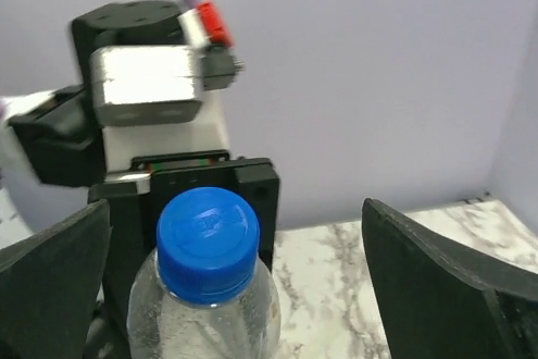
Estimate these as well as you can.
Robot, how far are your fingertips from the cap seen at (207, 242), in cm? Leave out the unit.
3.3

